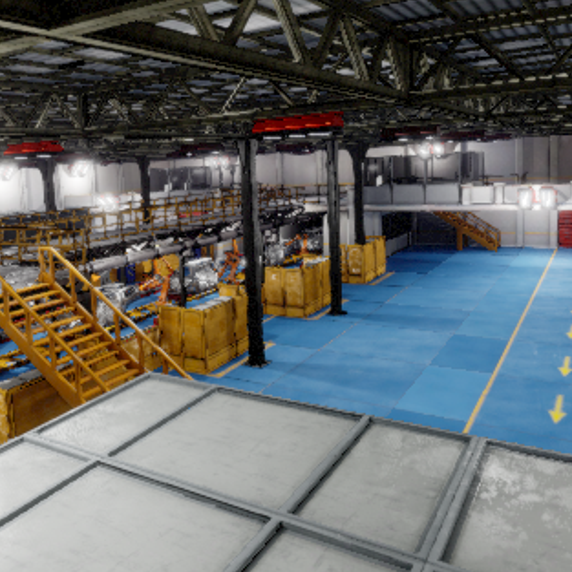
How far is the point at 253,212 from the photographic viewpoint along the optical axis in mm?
20180

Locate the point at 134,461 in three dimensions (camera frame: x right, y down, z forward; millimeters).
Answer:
(-1431, 1608, 5468)

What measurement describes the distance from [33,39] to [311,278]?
81.6ft

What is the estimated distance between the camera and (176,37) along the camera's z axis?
13.9 ft

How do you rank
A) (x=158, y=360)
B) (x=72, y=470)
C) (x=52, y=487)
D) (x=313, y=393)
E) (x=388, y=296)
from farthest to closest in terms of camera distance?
(x=388, y=296), (x=158, y=360), (x=313, y=393), (x=72, y=470), (x=52, y=487)

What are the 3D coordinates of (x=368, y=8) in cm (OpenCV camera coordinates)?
(105, -365, 752)

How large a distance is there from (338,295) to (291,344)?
499 centimetres

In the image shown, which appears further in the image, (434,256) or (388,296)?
(434,256)

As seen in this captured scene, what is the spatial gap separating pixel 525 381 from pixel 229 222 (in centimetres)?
1691

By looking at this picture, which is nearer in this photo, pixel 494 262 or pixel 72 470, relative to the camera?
pixel 72 470

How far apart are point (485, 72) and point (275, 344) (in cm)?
1276

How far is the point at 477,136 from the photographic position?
23497 millimetres

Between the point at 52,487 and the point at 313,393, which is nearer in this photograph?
the point at 52,487

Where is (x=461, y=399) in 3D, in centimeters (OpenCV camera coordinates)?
(500, 321, 1832)

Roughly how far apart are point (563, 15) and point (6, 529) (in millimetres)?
9364

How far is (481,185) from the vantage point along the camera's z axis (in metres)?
36.8

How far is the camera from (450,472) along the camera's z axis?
534cm

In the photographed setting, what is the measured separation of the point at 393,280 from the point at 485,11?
27.1m

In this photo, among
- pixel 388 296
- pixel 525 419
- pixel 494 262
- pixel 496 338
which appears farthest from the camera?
pixel 494 262

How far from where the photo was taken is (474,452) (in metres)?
5.57

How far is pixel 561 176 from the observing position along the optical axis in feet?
143

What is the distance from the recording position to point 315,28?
869 centimetres

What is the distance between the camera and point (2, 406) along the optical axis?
13334 mm
